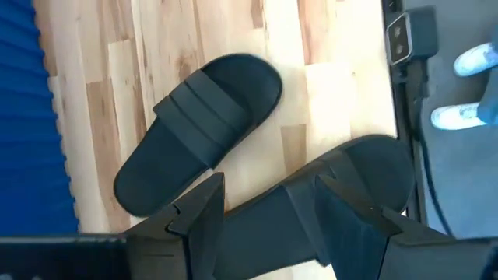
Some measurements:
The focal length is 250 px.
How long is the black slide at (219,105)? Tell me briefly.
Looks like 10.1 inches.
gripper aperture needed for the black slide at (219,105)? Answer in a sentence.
I'd put it at 3.7 inches.
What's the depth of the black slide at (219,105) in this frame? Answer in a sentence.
Its depth is about 10.8 inches.
